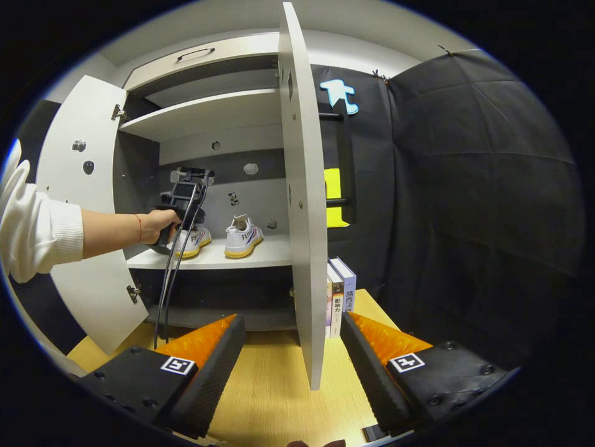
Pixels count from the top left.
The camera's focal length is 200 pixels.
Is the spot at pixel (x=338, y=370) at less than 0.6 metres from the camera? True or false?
true

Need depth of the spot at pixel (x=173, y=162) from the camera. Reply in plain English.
The spot at pixel (x=173, y=162) lies at roughly 0.593 metres from the camera.

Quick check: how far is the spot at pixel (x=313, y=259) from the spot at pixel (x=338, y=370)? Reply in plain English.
As the crow flies, the spot at pixel (x=313, y=259) to the spot at pixel (x=338, y=370) is 0.451 metres.

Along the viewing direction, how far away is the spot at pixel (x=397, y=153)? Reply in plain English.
From the lens, the spot at pixel (x=397, y=153) is about 0.898 metres away.

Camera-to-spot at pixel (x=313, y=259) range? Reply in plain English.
The picture puts the spot at pixel (x=313, y=259) at a depth of 0.145 metres.

